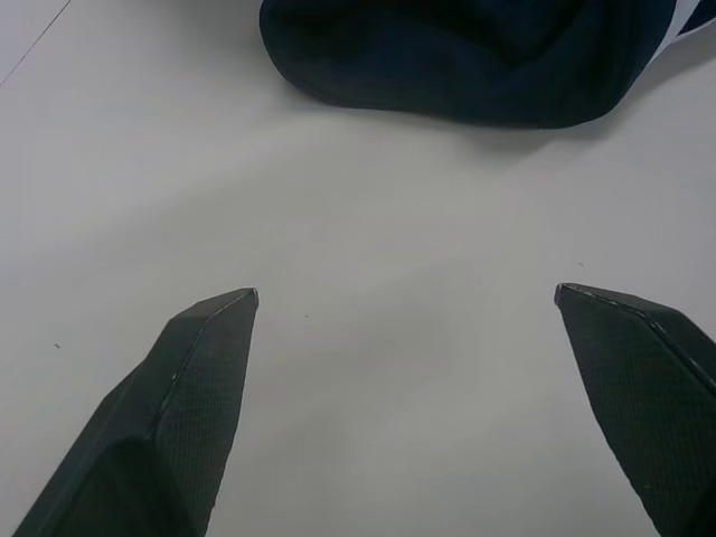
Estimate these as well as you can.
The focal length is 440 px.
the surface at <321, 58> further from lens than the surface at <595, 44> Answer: Yep.
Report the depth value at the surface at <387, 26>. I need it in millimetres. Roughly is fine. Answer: The surface at <387, 26> sits about 192 millimetres away.
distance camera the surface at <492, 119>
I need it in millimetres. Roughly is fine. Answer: Looks like 186 millimetres.
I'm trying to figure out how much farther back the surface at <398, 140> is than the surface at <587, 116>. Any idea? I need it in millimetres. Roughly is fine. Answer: The surface at <398, 140> sits 29 millimetres further back.
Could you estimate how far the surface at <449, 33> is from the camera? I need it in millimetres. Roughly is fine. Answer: Looks like 184 millimetres.
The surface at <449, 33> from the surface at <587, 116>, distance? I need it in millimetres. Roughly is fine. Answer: That's roughly 66 millimetres.
